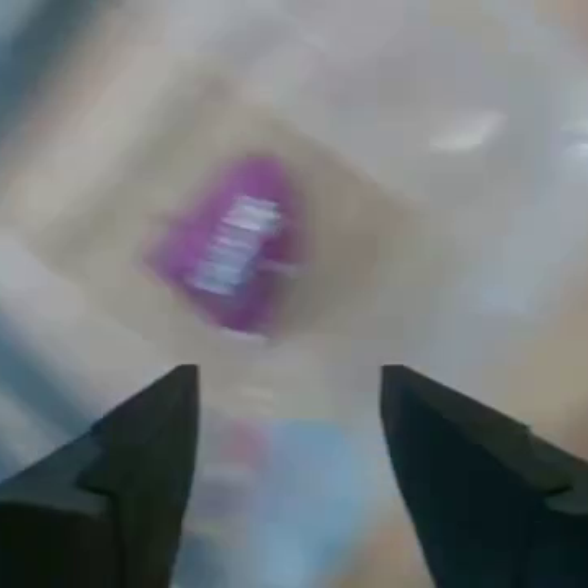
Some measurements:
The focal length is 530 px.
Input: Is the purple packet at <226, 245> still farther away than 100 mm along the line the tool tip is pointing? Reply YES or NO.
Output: YES
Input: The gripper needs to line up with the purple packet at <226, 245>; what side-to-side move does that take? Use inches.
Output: left: 0.9
